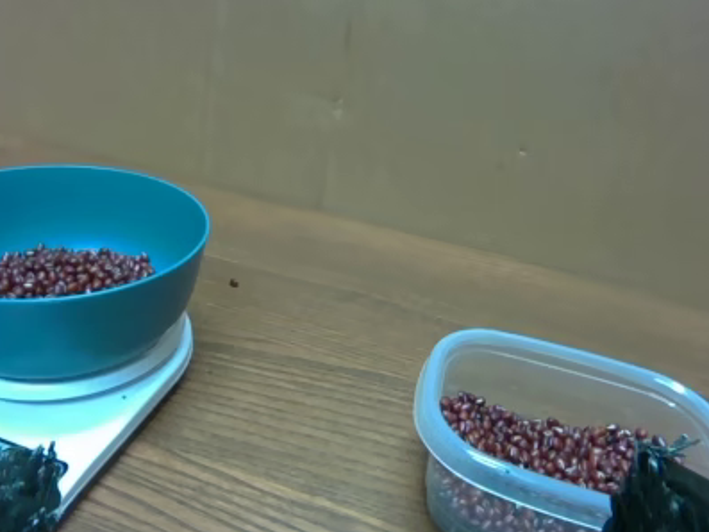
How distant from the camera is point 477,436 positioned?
1.055 ft

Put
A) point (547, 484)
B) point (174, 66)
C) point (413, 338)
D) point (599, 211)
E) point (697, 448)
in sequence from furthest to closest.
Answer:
point (174, 66)
point (599, 211)
point (413, 338)
point (697, 448)
point (547, 484)

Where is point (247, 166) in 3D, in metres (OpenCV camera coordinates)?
(-0.119, -0.110, 0.643)

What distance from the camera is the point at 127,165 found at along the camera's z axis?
67.8 centimetres

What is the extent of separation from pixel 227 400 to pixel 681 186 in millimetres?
456

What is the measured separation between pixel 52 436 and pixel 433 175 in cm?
42.8

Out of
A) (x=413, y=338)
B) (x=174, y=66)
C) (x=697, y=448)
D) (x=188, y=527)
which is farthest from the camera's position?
(x=174, y=66)

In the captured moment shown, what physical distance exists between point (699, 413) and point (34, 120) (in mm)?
726

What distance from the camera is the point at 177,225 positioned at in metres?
0.373

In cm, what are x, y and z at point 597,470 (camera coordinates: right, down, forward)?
(13.0, 11.0, 31.2)

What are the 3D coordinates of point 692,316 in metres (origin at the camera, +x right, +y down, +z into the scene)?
(0.326, 0.049, 0.564)

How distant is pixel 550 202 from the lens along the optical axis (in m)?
0.580

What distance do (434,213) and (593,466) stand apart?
0.345 m

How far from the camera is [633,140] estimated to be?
540 millimetres

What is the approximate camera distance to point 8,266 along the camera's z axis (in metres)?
0.350

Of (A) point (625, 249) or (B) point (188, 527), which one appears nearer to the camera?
(B) point (188, 527)

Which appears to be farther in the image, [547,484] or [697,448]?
[697,448]

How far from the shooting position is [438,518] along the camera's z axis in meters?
0.294

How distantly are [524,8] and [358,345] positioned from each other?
337mm

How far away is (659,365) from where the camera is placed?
47.8 cm

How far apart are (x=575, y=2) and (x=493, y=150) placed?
0.146 m

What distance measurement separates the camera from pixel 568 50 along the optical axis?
52.4cm

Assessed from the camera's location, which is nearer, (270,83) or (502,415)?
(502,415)
